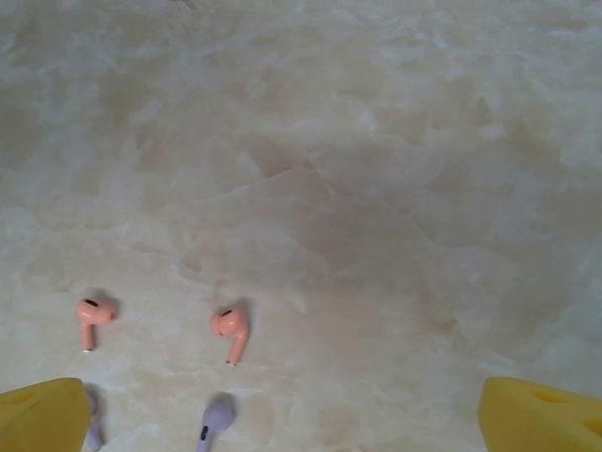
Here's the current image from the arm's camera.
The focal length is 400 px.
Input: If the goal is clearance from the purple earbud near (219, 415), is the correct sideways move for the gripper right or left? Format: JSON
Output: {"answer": "right"}
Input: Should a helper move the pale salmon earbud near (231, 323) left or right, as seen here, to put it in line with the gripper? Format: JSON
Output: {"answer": "right"}
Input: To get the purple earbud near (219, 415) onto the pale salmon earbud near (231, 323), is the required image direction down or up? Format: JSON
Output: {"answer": "up"}
